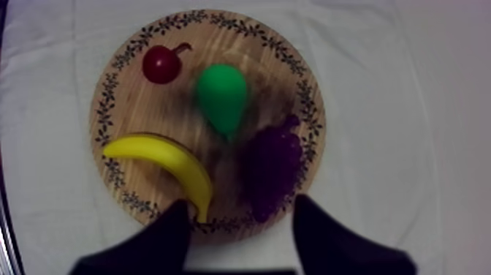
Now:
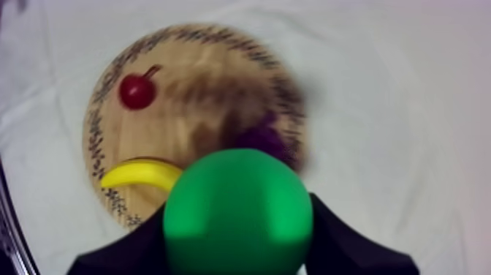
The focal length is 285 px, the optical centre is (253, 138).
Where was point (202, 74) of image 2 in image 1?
[231, 64]
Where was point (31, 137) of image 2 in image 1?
[36, 88]
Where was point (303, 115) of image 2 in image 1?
[321, 126]
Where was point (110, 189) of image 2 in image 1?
[112, 158]
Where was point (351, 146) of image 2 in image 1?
[359, 166]
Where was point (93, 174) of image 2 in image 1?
[97, 139]
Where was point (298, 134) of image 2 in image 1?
[314, 144]
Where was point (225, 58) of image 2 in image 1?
[257, 52]
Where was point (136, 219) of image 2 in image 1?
[132, 196]
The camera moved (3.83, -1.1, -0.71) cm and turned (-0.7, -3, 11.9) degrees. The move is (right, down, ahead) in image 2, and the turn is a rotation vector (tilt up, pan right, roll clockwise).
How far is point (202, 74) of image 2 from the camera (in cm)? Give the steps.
Same point in image 1: (231, 64)
Lens distortion: small
With the camera's turn undone = (231, 64) rotated by (0.7, 3, -11.9) degrees = (231, 65)
Shift in x = 231 - 202 = 29 px
Pixels from centre = 231 - 253 = -22 px
Depth = (focal length · move right - pixels from centre · move ahead) / shift = (285 · 3.83 - (-22) · (-0.71)) / 29 = (1091.55 - 15.62) / 29 = 1075.93 / 29 = 37.1 cm
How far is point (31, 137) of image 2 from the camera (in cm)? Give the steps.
Same point in image 1: (36, 88)
Lens distortion: too large to triangulate
Depth ≈ 33.4 cm
